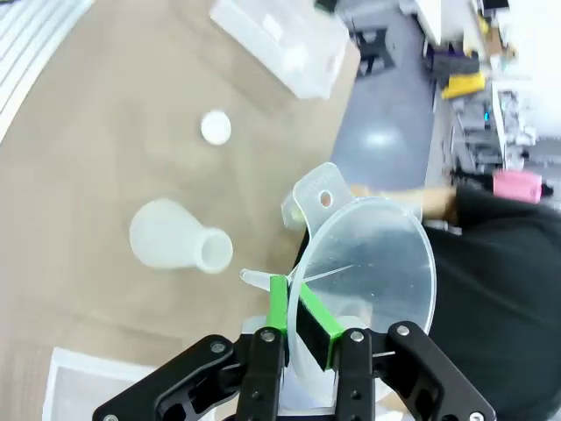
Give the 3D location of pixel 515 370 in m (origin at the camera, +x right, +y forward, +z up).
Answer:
(0.368, 0.358, -0.243)

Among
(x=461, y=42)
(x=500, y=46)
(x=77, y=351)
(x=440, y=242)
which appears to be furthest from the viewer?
(x=461, y=42)

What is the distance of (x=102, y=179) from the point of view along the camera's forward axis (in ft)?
1.311

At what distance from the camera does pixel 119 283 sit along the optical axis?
1.393 ft

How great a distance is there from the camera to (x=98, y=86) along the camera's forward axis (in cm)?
37.7

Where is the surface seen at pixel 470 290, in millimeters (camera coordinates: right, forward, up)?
(313, 454, -124)

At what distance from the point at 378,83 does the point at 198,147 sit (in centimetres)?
257.5

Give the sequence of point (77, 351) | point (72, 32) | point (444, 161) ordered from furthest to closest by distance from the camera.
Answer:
point (444, 161) > point (77, 351) > point (72, 32)

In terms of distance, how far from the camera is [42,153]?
1.092 feet

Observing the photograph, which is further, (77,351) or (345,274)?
(77,351)

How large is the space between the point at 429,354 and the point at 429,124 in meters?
4.092

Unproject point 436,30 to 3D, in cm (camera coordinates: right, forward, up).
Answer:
(80.8, 132.7, 97.1)

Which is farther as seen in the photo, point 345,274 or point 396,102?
point 396,102

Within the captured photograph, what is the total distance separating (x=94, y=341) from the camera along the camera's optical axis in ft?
1.287

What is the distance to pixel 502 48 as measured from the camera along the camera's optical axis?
2724 mm

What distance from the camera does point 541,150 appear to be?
3.781 metres

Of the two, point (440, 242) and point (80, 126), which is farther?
point (440, 242)

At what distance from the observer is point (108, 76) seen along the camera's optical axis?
15.16 inches

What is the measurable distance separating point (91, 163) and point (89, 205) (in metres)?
0.059

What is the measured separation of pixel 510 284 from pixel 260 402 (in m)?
0.510

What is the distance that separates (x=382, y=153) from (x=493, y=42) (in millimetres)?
2108

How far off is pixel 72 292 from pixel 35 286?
0.057m

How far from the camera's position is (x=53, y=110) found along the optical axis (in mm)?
336
